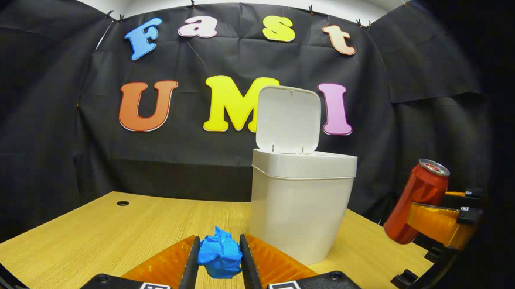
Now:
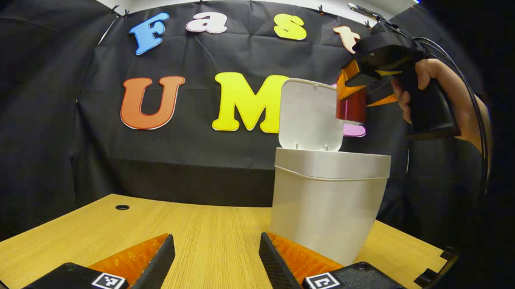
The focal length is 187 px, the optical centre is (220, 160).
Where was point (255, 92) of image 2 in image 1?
[243, 94]
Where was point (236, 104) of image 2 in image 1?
[226, 106]
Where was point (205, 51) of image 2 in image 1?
[197, 55]
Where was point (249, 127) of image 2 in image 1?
[238, 127]
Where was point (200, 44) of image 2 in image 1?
[191, 48]
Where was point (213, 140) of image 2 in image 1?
[205, 140]
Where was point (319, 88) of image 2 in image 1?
[295, 93]
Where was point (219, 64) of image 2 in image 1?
[209, 68]
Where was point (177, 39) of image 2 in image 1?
[170, 44]
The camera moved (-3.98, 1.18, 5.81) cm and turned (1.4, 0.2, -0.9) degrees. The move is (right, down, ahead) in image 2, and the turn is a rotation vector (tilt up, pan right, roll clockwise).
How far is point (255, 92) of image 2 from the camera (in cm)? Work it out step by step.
Match in image 1: (243, 94)
Lens distortion: too large to triangulate
Estimated depth ≈ 71.4 cm
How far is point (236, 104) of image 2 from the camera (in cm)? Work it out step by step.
Match in image 1: (226, 106)
Lens distortion: too large to triangulate
Estimated depth ≈ 71.4 cm
